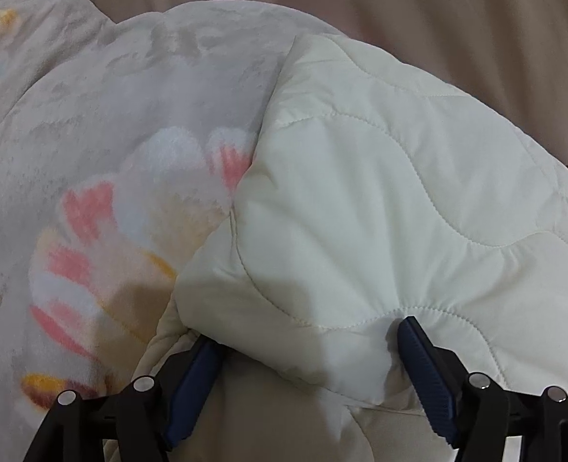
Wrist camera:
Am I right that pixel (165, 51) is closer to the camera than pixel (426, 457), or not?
No.
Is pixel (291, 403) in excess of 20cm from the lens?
No.
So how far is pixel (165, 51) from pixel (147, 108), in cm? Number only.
7.0
